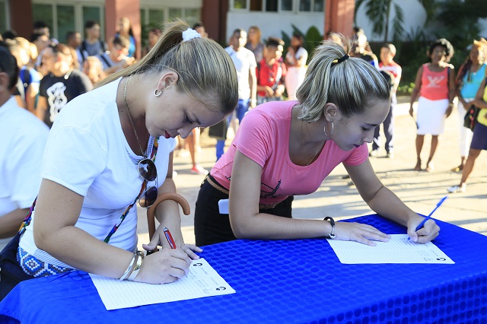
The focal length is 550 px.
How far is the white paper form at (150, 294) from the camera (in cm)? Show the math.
Endpoints: (97, 293), (221, 276)
True size ≈ 34.3 cm
Size in the image = √((221 − 97)² + (293 − 276)²) = 125 px
Depth = focal length × true size ÷ size in the image = 550 × 34.3 ÷ 125 = 150.9 cm
